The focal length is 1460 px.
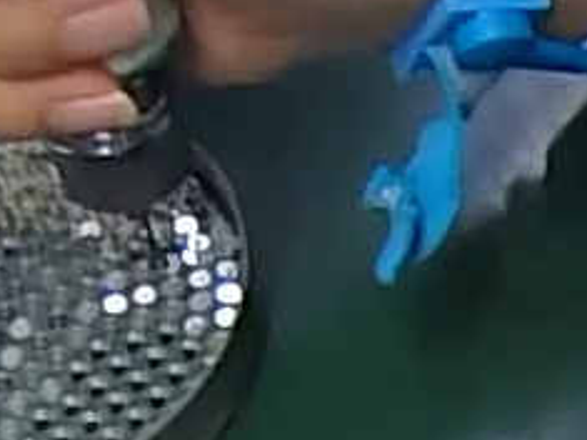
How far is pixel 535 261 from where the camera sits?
1.212 ft

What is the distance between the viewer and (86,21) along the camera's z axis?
23.9cm

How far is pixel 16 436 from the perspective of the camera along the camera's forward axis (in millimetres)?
311

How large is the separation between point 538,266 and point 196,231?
9.1 cm

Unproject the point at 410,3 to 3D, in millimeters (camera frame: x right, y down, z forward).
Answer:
(22, -41, 277)

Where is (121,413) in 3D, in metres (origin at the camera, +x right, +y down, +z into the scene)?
(-0.036, 0.041, 0.311)

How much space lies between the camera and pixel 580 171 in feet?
1.249

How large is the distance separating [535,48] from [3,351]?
0.134 metres

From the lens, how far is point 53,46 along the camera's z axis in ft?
0.793

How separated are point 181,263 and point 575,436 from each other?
9.7 centimetres

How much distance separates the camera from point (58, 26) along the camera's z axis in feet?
0.783

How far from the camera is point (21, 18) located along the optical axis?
0.239m

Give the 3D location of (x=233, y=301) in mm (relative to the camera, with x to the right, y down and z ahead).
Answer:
(-13, 18, 327)

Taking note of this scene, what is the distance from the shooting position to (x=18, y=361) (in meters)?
0.323

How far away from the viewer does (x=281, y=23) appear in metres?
0.269
